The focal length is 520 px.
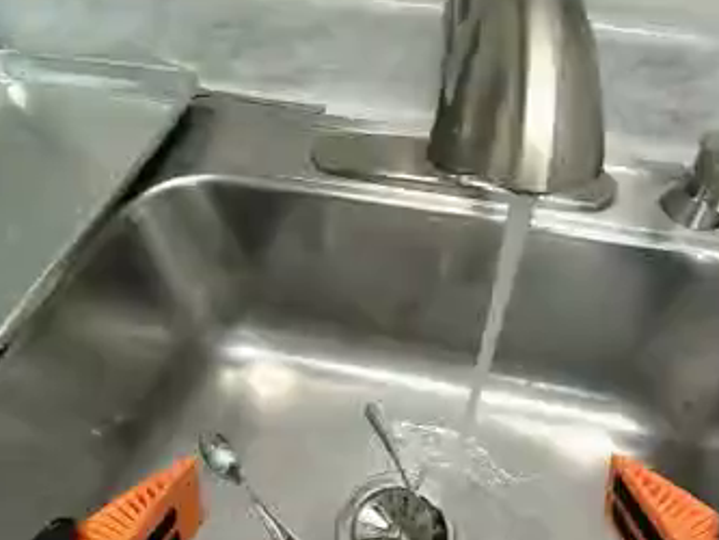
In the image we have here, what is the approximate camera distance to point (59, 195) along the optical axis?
0.454 m

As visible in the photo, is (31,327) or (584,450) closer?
(31,327)

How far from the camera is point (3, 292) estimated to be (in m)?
0.386

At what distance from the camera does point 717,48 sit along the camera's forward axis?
411 mm

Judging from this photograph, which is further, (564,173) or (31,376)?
(31,376)

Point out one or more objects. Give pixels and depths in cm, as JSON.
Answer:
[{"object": "spoon", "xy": [221, 459], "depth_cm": 50.1}, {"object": "sink", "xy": [78, 394], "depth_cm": 40.9}]

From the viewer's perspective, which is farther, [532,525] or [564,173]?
[532,525]

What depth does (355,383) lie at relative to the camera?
0.546 meters

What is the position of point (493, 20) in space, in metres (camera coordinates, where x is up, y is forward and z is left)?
(0.093, 0.209, -0.051)

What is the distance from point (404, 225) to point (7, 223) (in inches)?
12.36

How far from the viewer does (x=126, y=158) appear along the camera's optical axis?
0.480 meters

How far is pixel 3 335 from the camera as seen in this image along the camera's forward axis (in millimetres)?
343

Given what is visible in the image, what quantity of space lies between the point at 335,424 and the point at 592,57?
42.6 cm

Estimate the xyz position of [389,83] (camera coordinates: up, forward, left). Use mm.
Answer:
(167, 503, -29)

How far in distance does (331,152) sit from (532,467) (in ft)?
1.162

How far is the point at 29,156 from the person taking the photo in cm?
49.4

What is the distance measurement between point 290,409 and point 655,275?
1.210 feet

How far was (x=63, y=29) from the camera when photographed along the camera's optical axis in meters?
0.553
